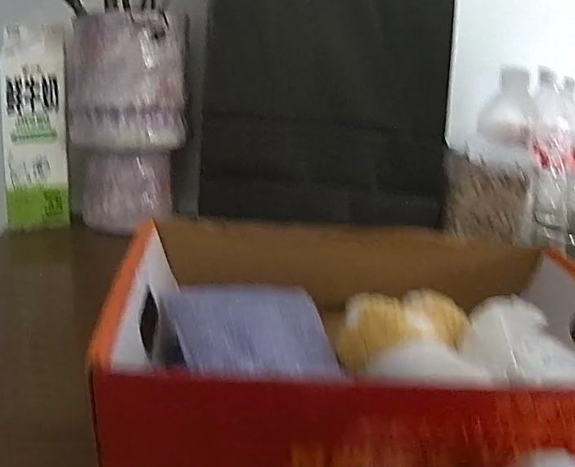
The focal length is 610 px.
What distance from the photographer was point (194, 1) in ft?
2.236

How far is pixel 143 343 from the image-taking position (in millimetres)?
329

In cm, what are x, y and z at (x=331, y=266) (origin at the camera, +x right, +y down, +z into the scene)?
(3.5, 2.5, 48.3)

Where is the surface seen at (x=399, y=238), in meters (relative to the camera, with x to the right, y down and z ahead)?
(0.089, 0.002, 0.480)

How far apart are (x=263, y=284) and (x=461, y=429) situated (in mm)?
245

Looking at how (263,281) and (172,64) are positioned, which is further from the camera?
(172,64)

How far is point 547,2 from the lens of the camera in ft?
2.315

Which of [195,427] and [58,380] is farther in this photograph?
[58,380]

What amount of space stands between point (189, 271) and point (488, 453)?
10.95 inches

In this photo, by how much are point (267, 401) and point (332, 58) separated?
45.4cm

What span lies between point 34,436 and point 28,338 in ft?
0.415

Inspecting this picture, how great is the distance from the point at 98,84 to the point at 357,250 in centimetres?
32.5

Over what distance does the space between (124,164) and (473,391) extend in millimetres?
483

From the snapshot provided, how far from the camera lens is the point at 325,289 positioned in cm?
48.9

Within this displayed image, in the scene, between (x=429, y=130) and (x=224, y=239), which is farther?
(x=429, y=130)

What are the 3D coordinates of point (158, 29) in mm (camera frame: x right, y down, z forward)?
(-124, -214, 593)

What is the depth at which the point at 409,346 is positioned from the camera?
33.1cm

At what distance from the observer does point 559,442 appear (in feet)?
0.900

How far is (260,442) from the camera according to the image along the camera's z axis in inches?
10.17

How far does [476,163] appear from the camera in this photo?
2.121ft

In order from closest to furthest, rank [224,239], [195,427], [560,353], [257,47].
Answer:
1. [195,427]
2. [560,353]
3. [224,239]
4. [257,47]

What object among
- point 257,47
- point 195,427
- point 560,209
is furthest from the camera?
point 560,209

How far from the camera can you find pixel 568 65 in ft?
2.394
